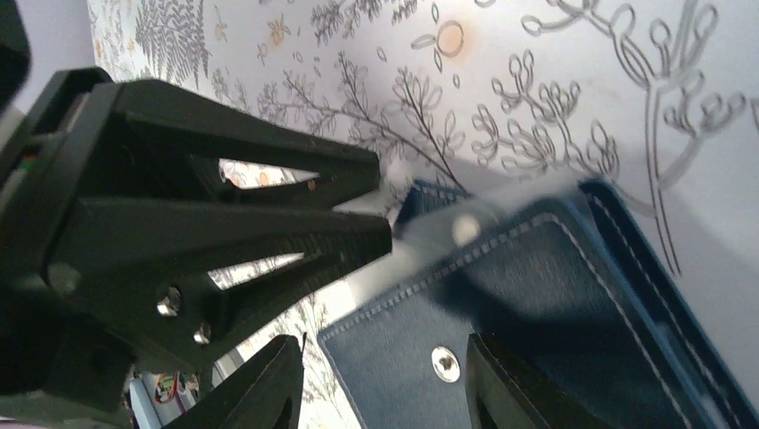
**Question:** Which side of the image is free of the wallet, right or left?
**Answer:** left

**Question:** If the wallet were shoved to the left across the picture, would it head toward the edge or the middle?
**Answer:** the middle

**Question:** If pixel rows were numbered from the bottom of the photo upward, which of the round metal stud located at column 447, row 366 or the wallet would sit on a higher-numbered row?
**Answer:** the wallet

